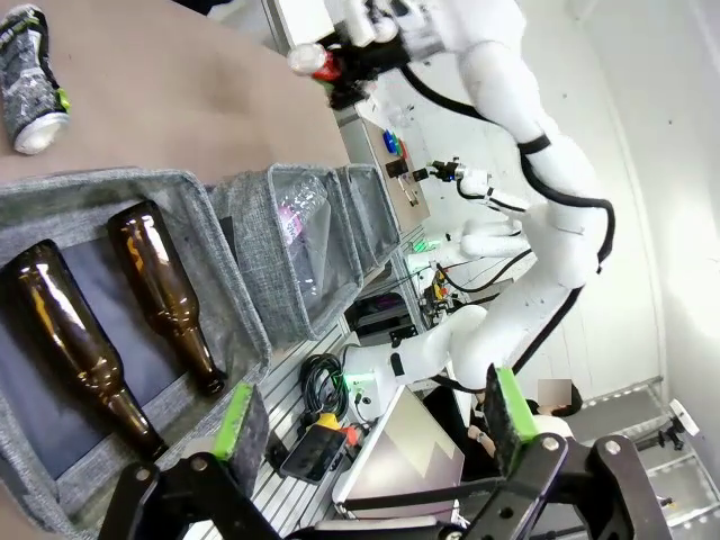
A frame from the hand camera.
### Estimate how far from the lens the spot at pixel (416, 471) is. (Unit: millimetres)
Its depth is about 1036 millimetres.

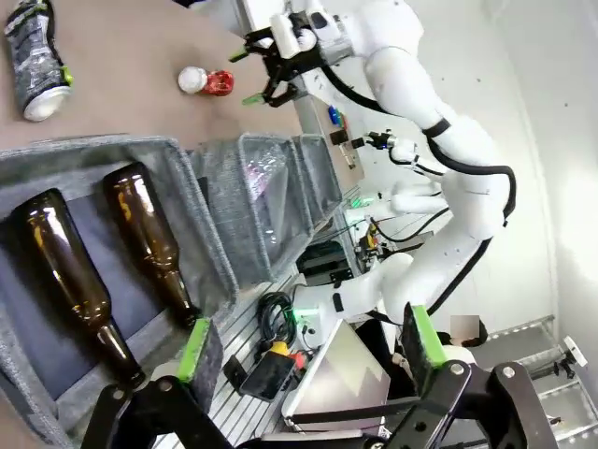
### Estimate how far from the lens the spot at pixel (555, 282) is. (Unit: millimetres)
Its depth is about 3214 millimetres.

